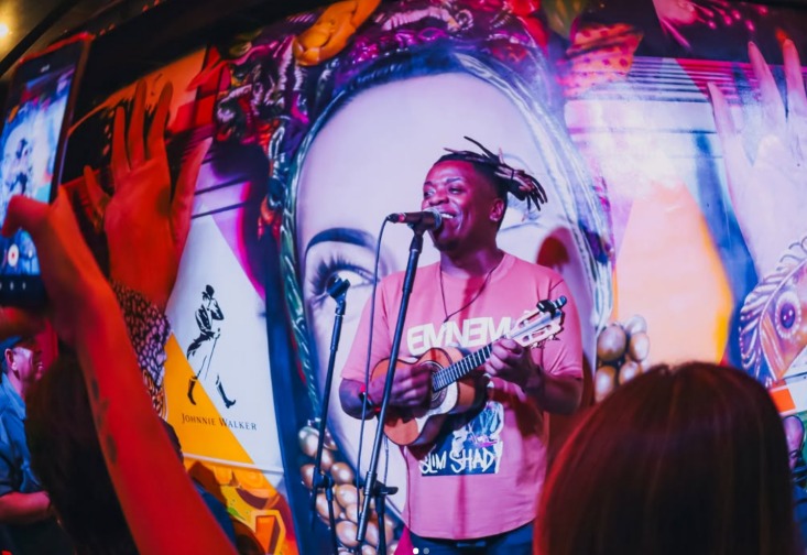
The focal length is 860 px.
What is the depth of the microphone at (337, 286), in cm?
327.1
